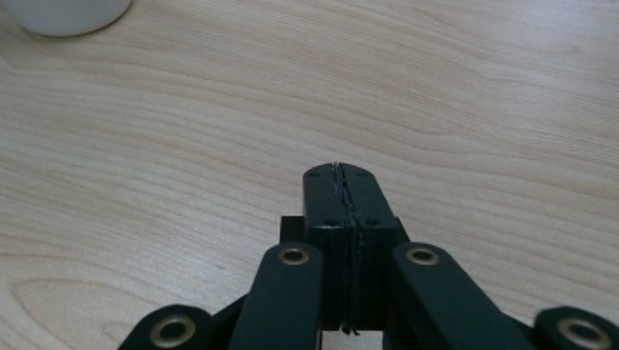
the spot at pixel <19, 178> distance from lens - 16 centimeters.
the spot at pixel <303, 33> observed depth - 22 centimeters.
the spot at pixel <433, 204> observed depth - 16 centimeters.
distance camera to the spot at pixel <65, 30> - 20 centimeters.
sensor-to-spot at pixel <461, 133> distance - 18 centimeters.
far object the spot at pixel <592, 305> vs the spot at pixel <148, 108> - The spot at pixel <148, 108>.
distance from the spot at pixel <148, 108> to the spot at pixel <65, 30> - 8 centimeters.
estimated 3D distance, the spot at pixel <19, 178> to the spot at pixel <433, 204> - 18 centimeters.
